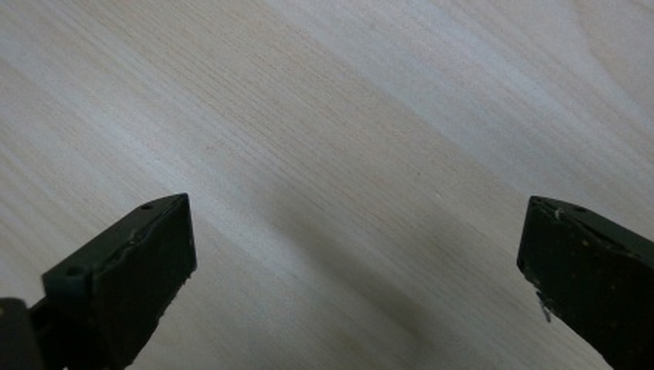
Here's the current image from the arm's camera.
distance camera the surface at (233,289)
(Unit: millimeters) 131
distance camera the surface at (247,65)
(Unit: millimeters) 128
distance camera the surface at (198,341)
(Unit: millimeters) 134
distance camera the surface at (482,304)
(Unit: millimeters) 122
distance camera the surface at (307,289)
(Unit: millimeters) 129
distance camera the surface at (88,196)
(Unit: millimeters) 136
